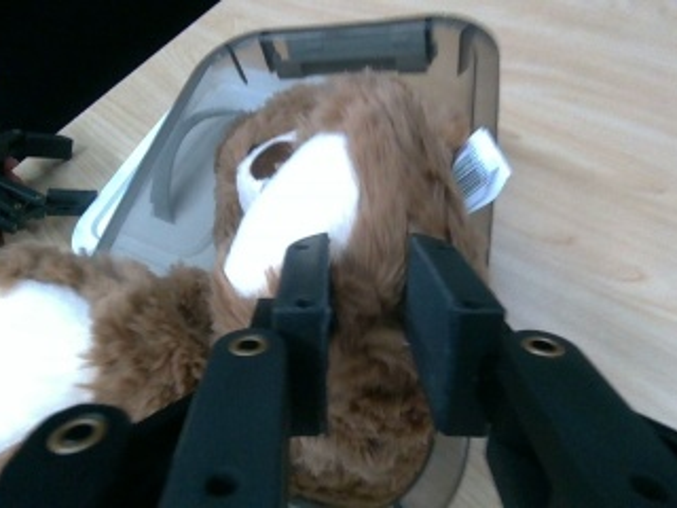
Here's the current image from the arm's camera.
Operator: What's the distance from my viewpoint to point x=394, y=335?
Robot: 0.119 m
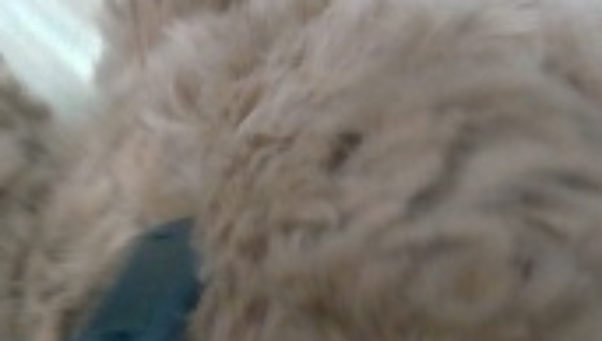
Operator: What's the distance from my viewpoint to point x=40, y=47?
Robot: 0.205 m
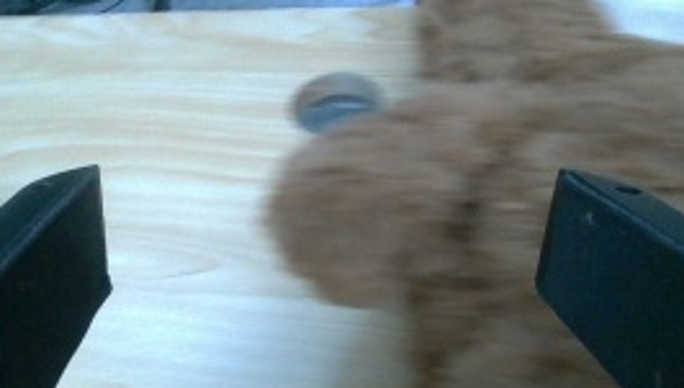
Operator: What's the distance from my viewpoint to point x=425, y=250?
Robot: 0.135 m
